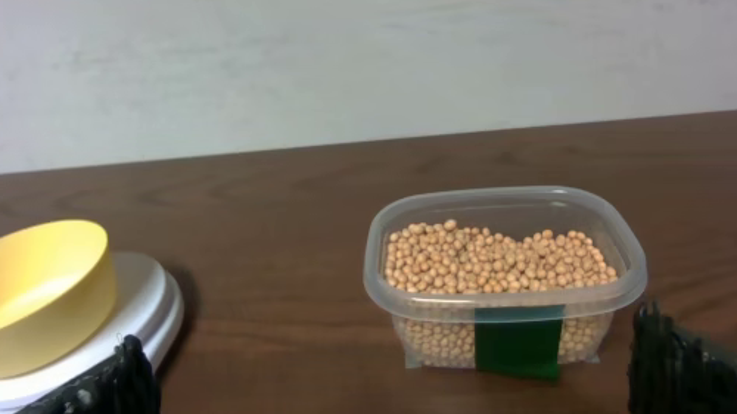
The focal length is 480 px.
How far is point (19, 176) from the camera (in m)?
0.669
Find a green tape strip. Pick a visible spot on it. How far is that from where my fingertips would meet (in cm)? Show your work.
Where the fingertips would meet: pixel (375, 378), depth ≈ 9.5 cm
Green tape strip: pixel (516, 345), depth ≈ 27.2 cm
Ahead = object depth − fingertip depth = 27.2 − 9.5 = 17.7 cm
Right of the fingertips ≈ 8.0 cm
Down from the fingertips ≈ 4.7 cm
Total distance = √(ahead² + right² + down²) = √(17.7² + 8.0² + 4.7²) = 20.0 cm
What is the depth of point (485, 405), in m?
0.276
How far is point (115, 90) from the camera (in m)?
0.611
